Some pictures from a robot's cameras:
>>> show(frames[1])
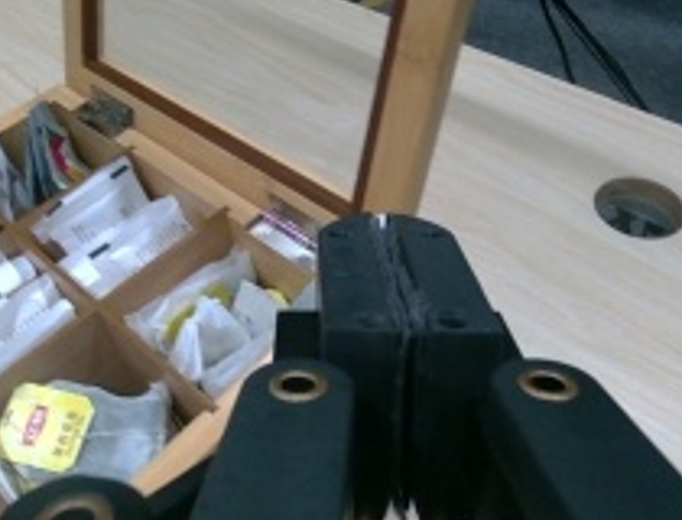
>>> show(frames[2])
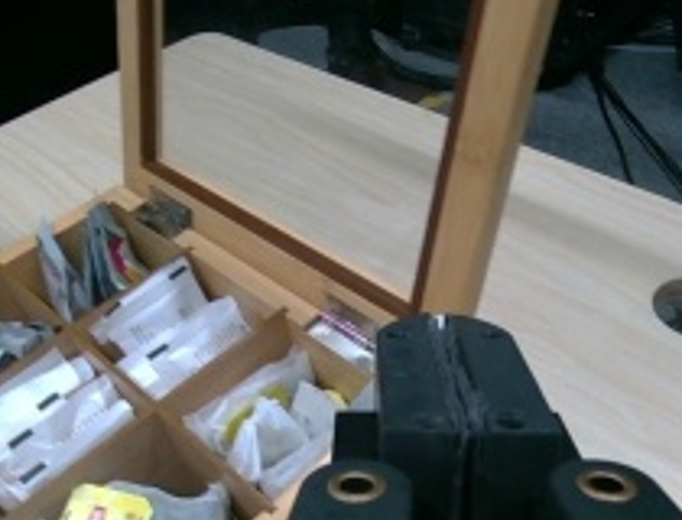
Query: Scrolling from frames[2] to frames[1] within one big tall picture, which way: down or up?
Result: down
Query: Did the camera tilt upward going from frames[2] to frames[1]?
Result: no
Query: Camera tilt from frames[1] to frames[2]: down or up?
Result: up
